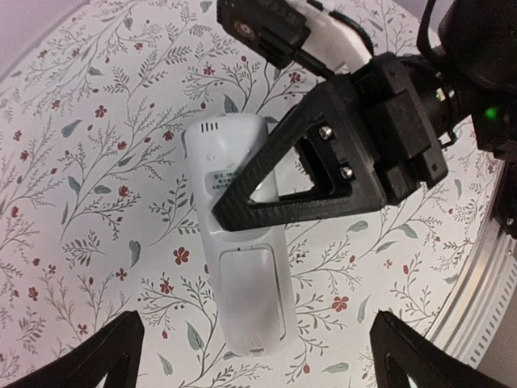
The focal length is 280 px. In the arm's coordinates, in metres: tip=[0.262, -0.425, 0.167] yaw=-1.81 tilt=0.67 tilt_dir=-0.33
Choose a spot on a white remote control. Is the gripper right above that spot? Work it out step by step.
White remote control: at (246, 260)
Where the gripper would land: (250, 308)
Offset right in the picture ≈ -0.002 m
Offset up in the picture ≈ 0.026 m
Picture right, in the arm's axes = (cos(yaw), sin(yaw)) = (cos(-1.81), sin(-1.81)) = (-0.237, -0.972)
Picture up, in the arm's axes = (-sin(yaw), cos(yaw)) = (0.972, -0.237)
Move = offset right × picture right + offset up × picture up = -0.002 × (-0.237, -0.972) + 0.026 × (0.972, -0.237) = (0.026, -0.004) m
New position = tip + move = (0.262, -0.425) + (0.026, -0.004) = (0.288, -0.429) m
Distance to move = √(0.026² + (-0.004)²) = 0.026 m
Lined up (within 0.02 m)? 0.026 ≥ 0.02, so no
